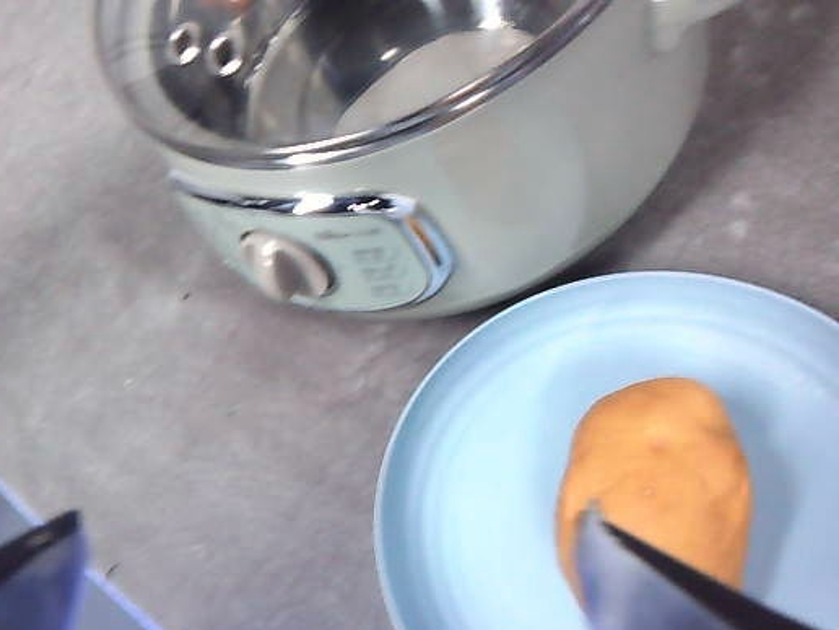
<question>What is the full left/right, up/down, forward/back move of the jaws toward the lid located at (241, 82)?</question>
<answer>4.5 centimetres to the left, 8.2 centimetres up, 28.8 centimetres forward</answer>
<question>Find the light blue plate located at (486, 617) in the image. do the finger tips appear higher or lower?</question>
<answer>higher</answer>
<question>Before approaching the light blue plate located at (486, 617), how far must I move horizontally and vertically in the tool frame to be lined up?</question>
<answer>6.3 centimetres to the right, 12.1 centimetres down</answer>
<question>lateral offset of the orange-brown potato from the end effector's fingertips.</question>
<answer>10.7 centimetres to the right</answer>
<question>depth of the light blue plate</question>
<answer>29.6 centimetres</answer>
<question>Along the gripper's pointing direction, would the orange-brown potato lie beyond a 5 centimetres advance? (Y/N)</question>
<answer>Y</answer>
